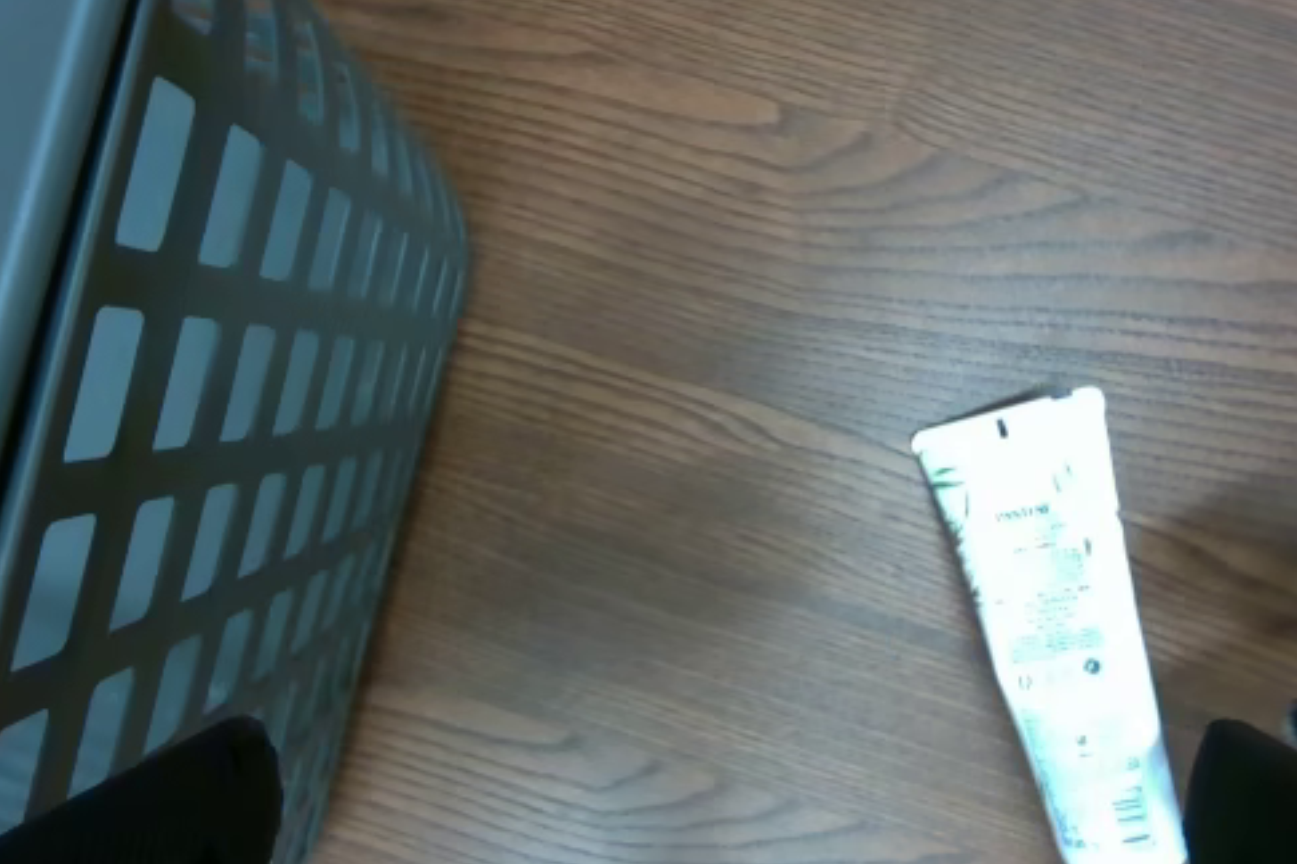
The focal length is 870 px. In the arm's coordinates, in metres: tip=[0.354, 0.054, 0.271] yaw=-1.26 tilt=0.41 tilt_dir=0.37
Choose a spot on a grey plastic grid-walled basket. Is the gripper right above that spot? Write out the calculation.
Grey plastic grid-walled basket: at (236, 338)
Spot straight below the gripper: (734, 510)
Offset right in the image ≈ -0.101 m
Offset up in the image ≈ 0.055 m
Image right, in the arm's axes = (cos(yaw), sin(yaw)) = (cos(-1.26), sin(-1.26)) = (0.306, -0.952)
Image up, in the arm's axes = (-sin(yaw), cos(yaw)) = (0.952, 0.306)
Move = offset right * image right + offset up * image up = -0.101 * (0.306, -0.952) + 0.055 * (0.952, 0.306) = (0.021, 0.113) m
Goal = tip + move = (0.354, 0.054) + (0.021, 0.113) = (0.375, 0.167) m
Length of the move = sqrt(0.021^2 + 0.113^2) = 0.115 m
Lined up (within 0.02 m)? 0.115 >= 0.02, so no
